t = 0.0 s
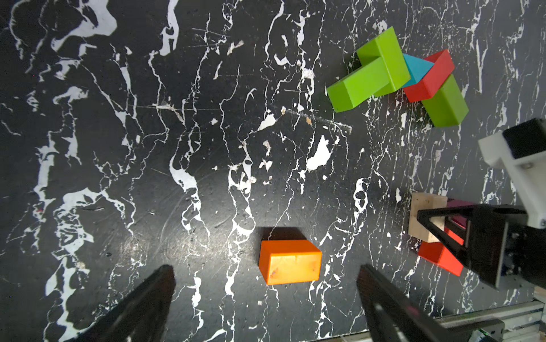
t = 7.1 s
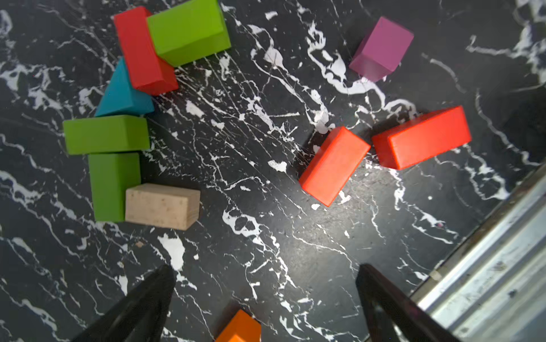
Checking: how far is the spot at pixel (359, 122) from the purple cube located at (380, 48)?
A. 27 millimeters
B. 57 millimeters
B
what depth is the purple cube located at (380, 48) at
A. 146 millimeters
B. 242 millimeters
A
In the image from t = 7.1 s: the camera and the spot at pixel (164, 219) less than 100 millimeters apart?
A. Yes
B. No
B
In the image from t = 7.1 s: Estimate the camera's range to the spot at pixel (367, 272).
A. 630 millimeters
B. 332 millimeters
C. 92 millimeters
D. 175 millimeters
C
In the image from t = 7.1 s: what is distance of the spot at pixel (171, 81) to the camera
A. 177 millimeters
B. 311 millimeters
A
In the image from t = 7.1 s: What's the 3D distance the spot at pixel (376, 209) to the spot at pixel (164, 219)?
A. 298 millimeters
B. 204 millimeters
B
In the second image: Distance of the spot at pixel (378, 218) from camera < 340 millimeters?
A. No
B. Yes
B
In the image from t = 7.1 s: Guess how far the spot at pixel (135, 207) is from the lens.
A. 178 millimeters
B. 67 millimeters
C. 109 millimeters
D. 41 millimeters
A
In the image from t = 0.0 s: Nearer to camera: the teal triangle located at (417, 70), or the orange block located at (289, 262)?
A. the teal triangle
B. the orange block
B
